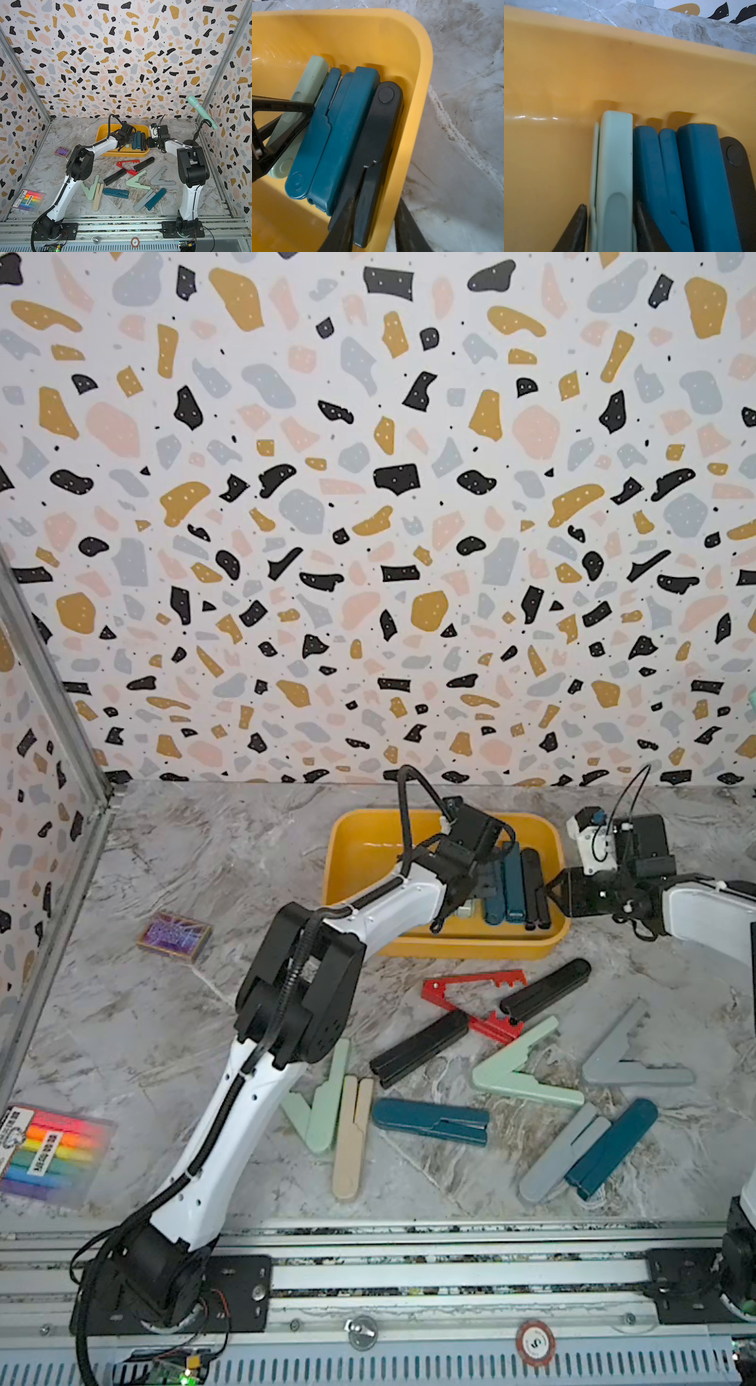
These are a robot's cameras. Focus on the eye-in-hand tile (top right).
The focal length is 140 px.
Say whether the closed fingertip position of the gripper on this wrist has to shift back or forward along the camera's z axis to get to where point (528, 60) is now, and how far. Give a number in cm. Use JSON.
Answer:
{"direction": "back", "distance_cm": 2.2}

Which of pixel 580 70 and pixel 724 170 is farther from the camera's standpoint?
pixel 724 170

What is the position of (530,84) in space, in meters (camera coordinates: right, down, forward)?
(-0.062, -0.024, 0.081)

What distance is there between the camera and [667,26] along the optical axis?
0.624ft

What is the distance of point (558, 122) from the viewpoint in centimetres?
10.5

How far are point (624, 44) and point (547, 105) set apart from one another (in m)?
0.066

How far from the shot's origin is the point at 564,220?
0.291ft

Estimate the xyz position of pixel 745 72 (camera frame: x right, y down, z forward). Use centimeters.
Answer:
(6.4, -2.8, 9.1)

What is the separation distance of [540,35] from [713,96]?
109 mm

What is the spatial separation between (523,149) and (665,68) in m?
0.106

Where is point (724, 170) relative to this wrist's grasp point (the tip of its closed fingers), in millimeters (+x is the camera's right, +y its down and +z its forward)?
(73, -27, 7)

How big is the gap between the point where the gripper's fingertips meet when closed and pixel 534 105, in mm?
87

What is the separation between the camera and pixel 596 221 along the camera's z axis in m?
0.067

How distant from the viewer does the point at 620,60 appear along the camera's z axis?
7.6cm

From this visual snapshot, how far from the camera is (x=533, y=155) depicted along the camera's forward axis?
0.092 metres

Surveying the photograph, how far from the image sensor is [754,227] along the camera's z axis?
102 mm

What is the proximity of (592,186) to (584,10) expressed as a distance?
0.574 feet

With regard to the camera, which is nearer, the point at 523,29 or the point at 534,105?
the point at 523,29

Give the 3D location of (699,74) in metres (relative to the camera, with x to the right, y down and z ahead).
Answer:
(0.039, -0.028, 0.089)

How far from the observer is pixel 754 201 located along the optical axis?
0.352 ft

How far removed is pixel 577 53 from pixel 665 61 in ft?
0.152

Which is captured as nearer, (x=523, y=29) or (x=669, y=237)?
(x=523, y=29)

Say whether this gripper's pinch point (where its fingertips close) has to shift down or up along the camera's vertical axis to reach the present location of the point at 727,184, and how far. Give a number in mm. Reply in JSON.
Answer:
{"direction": "up", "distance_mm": 20}

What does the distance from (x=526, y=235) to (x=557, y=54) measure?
108 millimetres

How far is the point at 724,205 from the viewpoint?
91 mm
